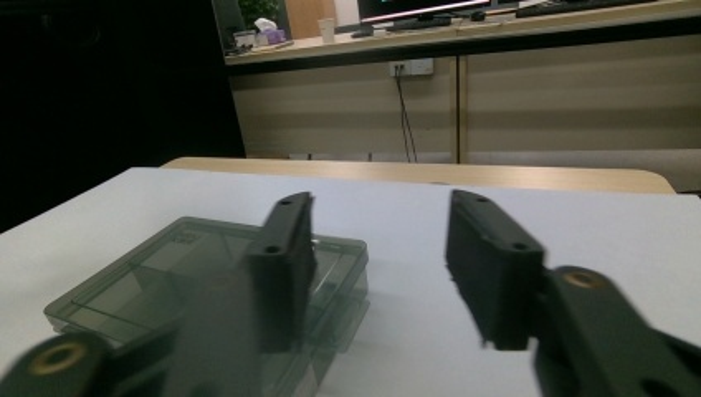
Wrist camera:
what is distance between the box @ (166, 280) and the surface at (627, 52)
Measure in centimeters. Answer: about 157.9 centimeters
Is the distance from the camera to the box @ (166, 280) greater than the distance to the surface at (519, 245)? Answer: yes
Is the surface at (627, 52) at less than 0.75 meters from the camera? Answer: no
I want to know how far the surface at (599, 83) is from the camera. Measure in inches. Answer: about 51.5 inches
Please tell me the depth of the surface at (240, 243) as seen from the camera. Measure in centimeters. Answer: about 32.0 centimeters
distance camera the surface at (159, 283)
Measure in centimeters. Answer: about 27.7 centimeters
